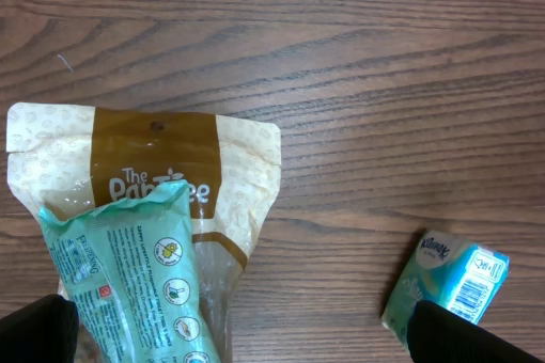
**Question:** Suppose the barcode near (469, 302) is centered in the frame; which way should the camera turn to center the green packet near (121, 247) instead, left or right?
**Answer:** Left.

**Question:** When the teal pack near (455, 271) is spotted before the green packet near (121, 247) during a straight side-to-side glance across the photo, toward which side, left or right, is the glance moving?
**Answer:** Left.

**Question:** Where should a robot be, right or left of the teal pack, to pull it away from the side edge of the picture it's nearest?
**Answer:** Left.

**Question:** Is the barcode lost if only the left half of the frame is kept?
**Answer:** Yes.

